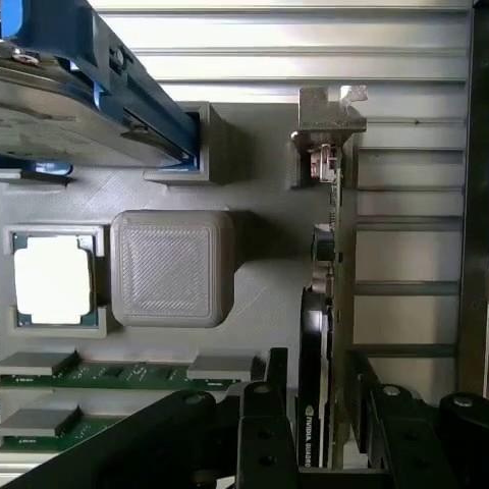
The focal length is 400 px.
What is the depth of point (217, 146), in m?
0.209
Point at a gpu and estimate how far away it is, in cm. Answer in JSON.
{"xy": [315, 326], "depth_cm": 16.4}
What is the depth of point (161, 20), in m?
0.234
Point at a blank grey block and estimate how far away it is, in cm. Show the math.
Pixel: (171, 267)
Edge pixels: (110, 268), (234, 268)
Size in the image = 234 - 110 = 124 px
Real size ~ 3.0 cm
Depth = focal length * real size / size in the image = 400 * 3.0 / 124 = 9.7 cm
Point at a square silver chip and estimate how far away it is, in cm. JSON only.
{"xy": [55, 281], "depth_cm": 22.4}
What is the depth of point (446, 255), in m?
0.242
